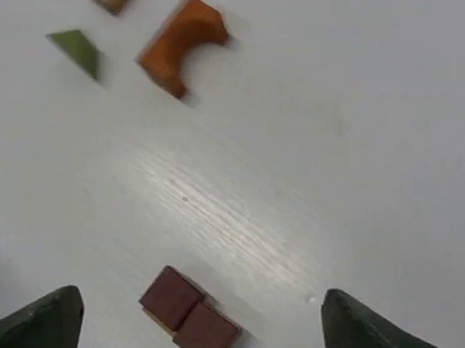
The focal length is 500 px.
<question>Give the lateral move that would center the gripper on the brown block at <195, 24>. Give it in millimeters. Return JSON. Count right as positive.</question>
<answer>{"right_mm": -12}</answer>
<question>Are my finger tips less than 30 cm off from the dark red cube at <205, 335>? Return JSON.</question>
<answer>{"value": true}</answer>
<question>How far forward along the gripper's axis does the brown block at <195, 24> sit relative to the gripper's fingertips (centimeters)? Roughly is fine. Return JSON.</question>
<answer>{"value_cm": 25}</answer>
